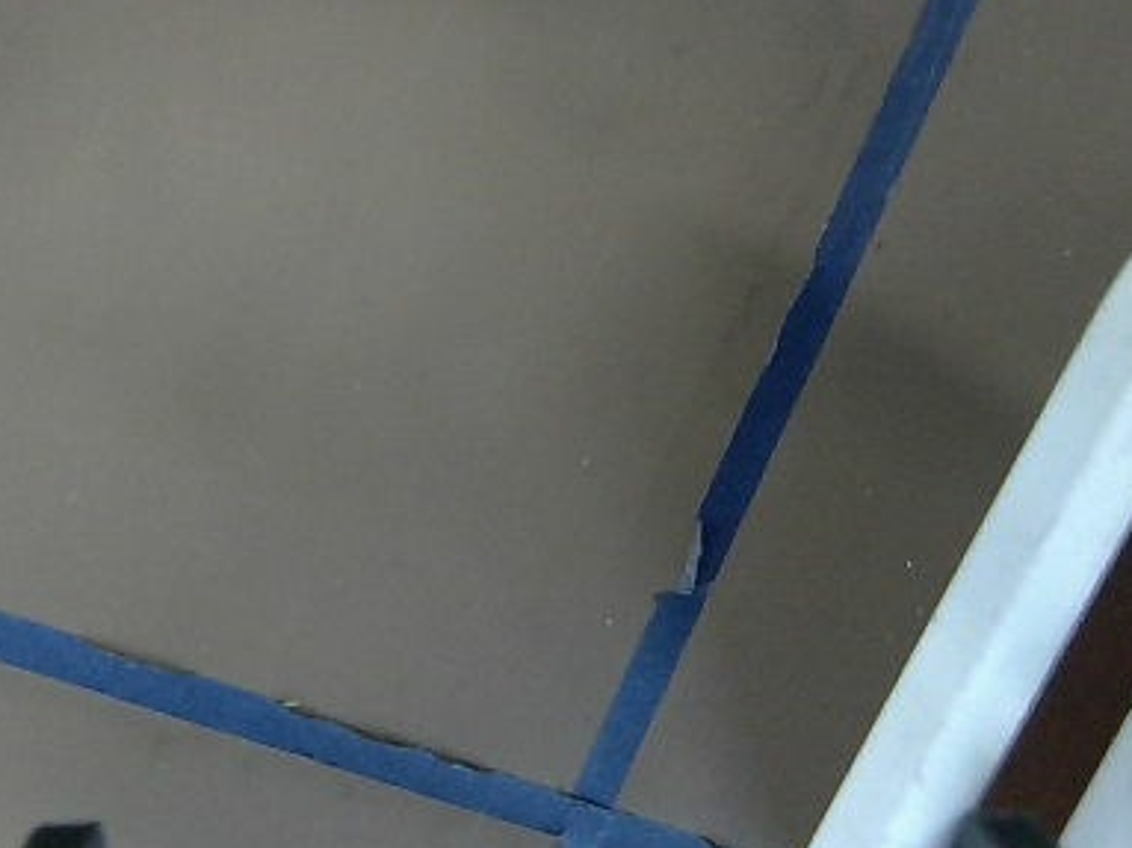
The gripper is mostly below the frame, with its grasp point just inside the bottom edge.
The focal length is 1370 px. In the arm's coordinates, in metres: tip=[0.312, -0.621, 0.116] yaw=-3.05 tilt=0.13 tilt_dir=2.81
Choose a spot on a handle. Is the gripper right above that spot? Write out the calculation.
Handle: at (1074, 610)
Going straight down, the gripper lands at: (408, 543)
Error right in the image ≈ 0.051 m
Error up in the image ≈ 0.034 m, ignoring height (the point only appears below the landing spot because of the viewpoint)
Image right, in the arm's axes = (cos(yaw), sin(yaw)) = (cos(-3.05), sin(-3.05)) = (-0.996, -0.091)
Image up, in the arm's axes = (-sin(yaw), cos(yaw)) = (0.091, -0.996)
Move = error right × image right + error up × image up = 0.051 × (-0.996, -0.091) + 0.034 × (0.091, -0.996) = (-0.048, -0.039) m
Goal = tip + move = (0.312, -0.621) + (-0.048, -0.039) = (0.264, -0.660) m
Distance to move = √((-0.048)² + (-0.039)²) = 0.062 m
Lined up (within 0.02 m)? 0.062 ≥ 0.02, so no
